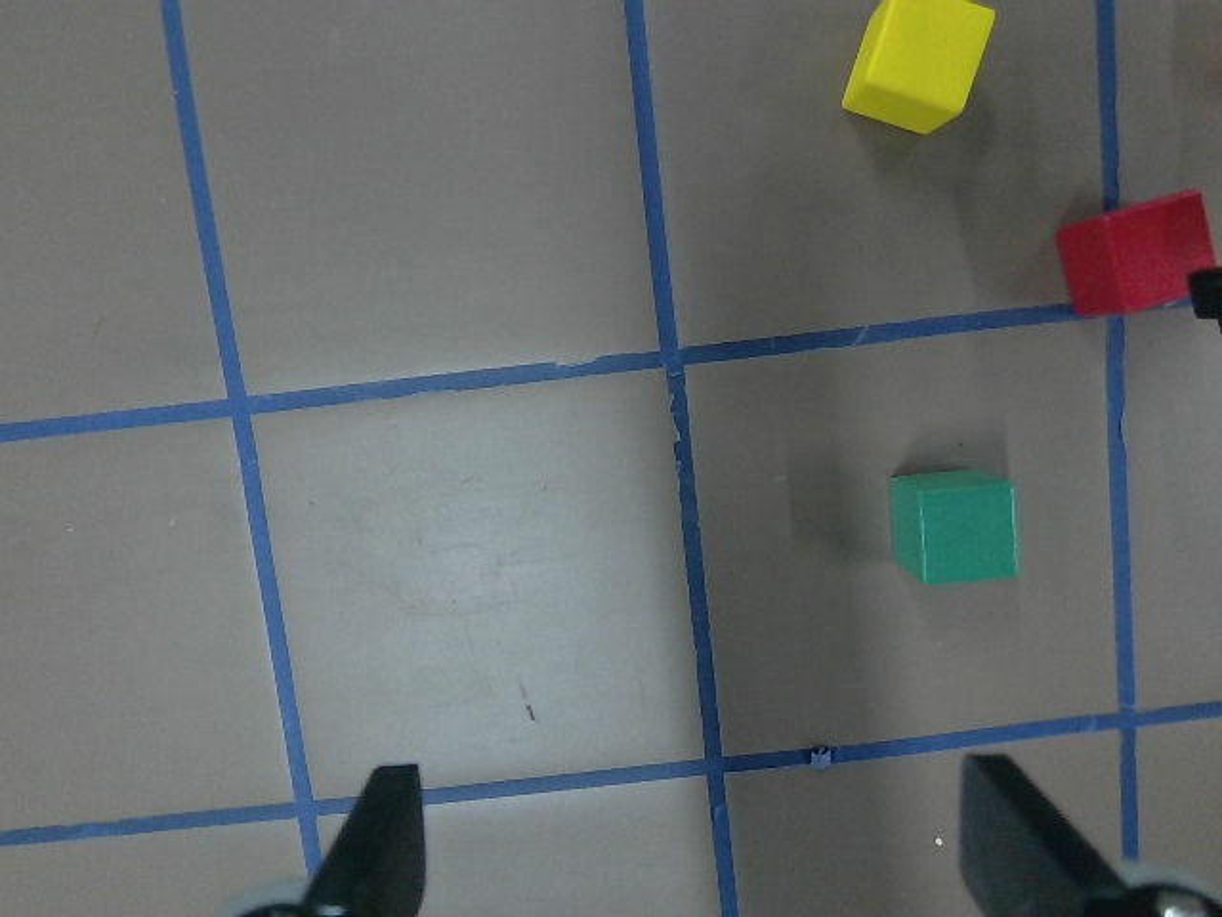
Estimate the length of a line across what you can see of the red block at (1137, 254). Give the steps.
True size ~ 4.9 cm
Edge pixels: (1125, 209), (1152, 307)
Apparent size = sqrt((1152 - 1125)**2 + (307 - 209)**2) = 102 px
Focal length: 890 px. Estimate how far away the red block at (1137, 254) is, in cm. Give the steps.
Depth = focal length * true size / apparent size = 890 * 4.9 / 102 = 42.8 cm
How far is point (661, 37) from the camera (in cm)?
46.2
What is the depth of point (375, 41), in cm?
46.2
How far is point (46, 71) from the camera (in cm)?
46.3
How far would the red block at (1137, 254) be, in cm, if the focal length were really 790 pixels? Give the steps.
Depth = focal length * true size / apparent size = 790 * 4.9 / 102 = 38.0 cm
